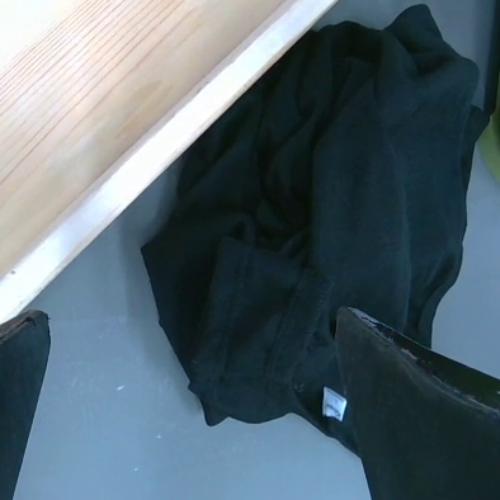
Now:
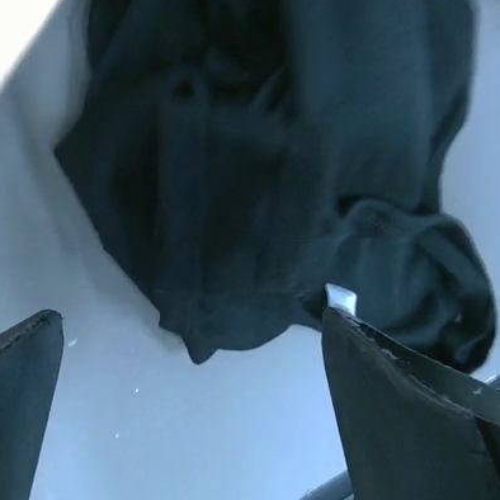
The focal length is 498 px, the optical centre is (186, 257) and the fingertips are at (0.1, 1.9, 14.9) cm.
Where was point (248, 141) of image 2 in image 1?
[273, 273]
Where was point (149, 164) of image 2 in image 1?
[205, 272]
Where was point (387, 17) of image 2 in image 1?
[379, 212]
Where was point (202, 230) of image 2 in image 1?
[232, 326]
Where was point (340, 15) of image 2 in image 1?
[348, 205]
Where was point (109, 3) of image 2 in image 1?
[201, 157]
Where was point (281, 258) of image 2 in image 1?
[283, 355]
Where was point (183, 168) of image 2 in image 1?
[227, 282]
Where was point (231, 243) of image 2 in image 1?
[250, 338]
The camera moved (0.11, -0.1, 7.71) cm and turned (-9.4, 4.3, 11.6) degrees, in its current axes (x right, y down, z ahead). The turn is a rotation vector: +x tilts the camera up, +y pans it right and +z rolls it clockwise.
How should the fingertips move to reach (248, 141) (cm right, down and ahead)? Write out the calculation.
Match in image 1: (273, 273)
Lens distortion: small
Without the rotation = (273, 273) rotated by (9.4, -4.3, -11.6) degrees = (229, 178)
Parallax in y = 178 - 141 = 37 px
Pixels from centre = 178 - 257 = -79 px
Depth = (focal length * move down - pixels from centre * move ahead) / parallax = (498 * (-0.1) - (-79) * 7.71) / 37 = (-49.8 - (-609.09)) / 37 = 559.29 / 37 = 15.1 cm
Right of the camera = (x - centre x) * depth / focal length = (248 - 186) * 15.1 / 498 = 1.9 cm
Down from the camera = (y - centre y) * depth / focal length = (141 - 257) * 15.1 / 498 = -3.5 cm
Offset = (right, down, depth) - fingertips = (1.9, -3.5, 15.1) - (0.1, 1.9, 14.9) = (1.8, -5.4, 0.2) cm
Is that point where the fingertips would close? no
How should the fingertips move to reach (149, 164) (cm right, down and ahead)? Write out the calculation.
Match in image 1: (205, 272)
Lens distortion: small
Without the rotation = (205, 272) rotated by (9.4, -4.3, -11.6) degrees = (162, 190)
Parallax in y = 190 - 164 = 26 px
Pixels from centre = 190 - 257 = -67 px
Depth = (focal length * move down - pixels from centre * move ahead) / parallax = (498 * (-0.1) - (-67) * 7.71) / 26 = (-49.8 - (-516.57)) / 26 = 466.77 / 26 = 18.0 cm
Right of the camera = (x - centre x) * depth / focal length = (149 - 186) * 18.0 / 498 = -1.3 cm
Down from the camera = (y - centre y) * depth / focal length = (164 - 257) * 18.0 / 498 = -3.4 cm
Offset = (right, down, depth) - fingertips = (-1.3, -3.4, 18.0) - (0.1, 1.9, 14.9) = (-1.4, -5.3, 3.1) cm
Is that point where the fingertips would close? no
